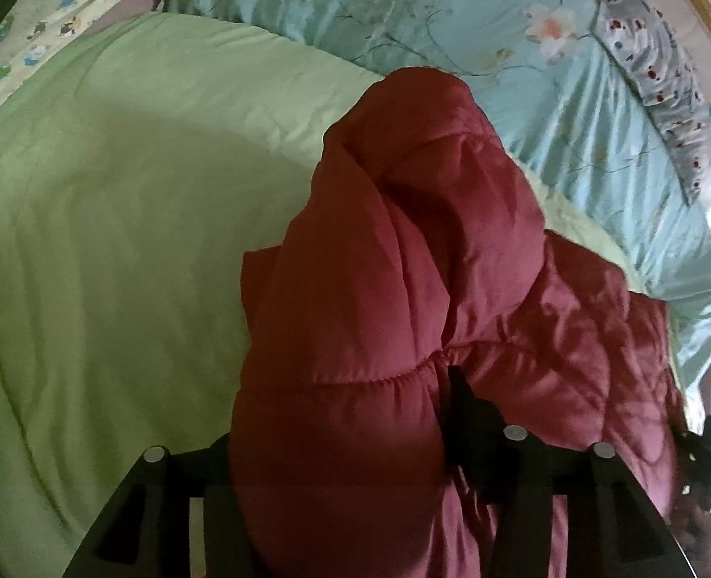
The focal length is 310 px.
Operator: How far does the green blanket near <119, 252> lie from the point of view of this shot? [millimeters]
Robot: 177 millimeters, roughly.
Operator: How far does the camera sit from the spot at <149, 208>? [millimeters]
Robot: 201 millimeters.
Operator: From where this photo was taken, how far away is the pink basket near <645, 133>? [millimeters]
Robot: I can't find the pink basket in this picture.
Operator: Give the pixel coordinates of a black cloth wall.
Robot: This photo doesn't show any black cloth wall.
